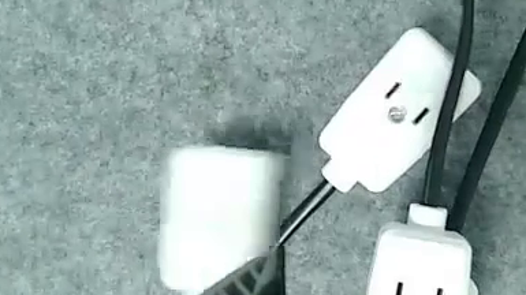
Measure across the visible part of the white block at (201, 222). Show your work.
Real size: about 3.9 cm
Edges: (160, 218), (275, 231)
Apparent size = sqrt((275 - 160)^2 + (231 - 218)^2) = 116 px
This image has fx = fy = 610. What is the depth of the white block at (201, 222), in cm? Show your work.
Distance = focal length * real size / apparent size = 610 * 3.9 / 116 = 20.5 cm
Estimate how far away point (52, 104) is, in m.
0.22
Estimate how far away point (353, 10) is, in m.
0.21
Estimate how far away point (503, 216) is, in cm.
21.7
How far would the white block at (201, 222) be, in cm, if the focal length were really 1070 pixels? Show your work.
Distance = focal length * real size / apparent size = 1070 * 3.9 / 116 = 36.0 cm
